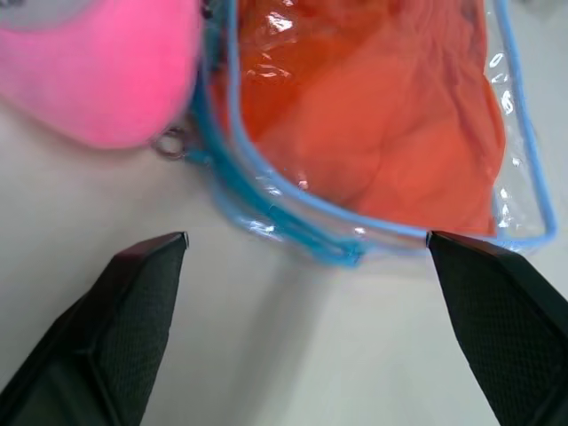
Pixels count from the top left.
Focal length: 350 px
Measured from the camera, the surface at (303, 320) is 15.4 cm away.
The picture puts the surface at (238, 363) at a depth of 13.4 cm.
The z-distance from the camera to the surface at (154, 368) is 7.8 cm.
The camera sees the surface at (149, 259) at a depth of 7.4 cm.
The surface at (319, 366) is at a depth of 14.8 cm.
